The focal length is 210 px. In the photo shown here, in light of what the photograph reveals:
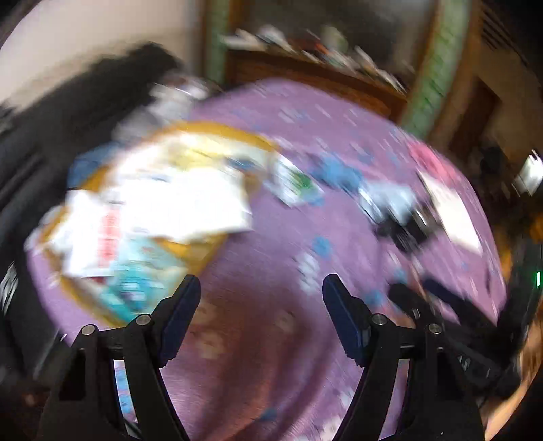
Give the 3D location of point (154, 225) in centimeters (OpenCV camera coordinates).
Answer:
(-8.9, 0.2, 15.7)

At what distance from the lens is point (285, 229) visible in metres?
0.245

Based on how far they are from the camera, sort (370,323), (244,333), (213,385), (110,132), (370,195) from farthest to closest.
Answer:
(110,132) > (370,195) > (244,333) > (213,385) > (370,323)

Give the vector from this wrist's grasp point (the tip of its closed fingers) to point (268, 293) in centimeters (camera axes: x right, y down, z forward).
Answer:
(0.6, 3.4, 6.3)

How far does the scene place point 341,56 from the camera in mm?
853

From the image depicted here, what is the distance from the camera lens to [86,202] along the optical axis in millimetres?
143

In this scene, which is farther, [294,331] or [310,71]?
[310,71]

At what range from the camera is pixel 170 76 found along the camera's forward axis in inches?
35.76

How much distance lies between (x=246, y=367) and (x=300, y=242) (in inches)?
5.74

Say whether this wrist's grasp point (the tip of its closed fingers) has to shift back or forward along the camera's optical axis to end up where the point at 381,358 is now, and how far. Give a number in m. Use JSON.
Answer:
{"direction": "back", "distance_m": 0.081}

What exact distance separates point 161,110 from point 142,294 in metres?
0.952

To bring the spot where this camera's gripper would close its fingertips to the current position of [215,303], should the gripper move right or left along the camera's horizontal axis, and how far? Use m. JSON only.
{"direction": "left", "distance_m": 0.043}

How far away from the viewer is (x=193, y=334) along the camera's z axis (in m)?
0.159

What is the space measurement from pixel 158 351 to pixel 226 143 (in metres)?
0.295

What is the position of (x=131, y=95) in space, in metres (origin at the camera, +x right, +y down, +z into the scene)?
(-0.697, -0.678, 0.799)

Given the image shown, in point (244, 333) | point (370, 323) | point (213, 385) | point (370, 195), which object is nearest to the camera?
point (370, 323)

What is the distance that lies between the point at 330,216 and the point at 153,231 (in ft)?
0.696

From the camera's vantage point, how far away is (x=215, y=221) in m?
0.171

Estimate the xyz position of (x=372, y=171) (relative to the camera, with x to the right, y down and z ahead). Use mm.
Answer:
(210, -99, 352)

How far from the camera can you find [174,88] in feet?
2.890

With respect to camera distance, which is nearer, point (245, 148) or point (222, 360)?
point (222, 360)

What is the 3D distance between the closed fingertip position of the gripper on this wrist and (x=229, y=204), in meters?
0.076

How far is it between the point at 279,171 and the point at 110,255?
0.772 feet

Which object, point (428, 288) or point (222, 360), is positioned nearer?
point (222, 360)

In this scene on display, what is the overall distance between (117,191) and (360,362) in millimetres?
246

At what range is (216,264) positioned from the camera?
20.5 centimetres

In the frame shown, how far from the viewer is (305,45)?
88.8 cm
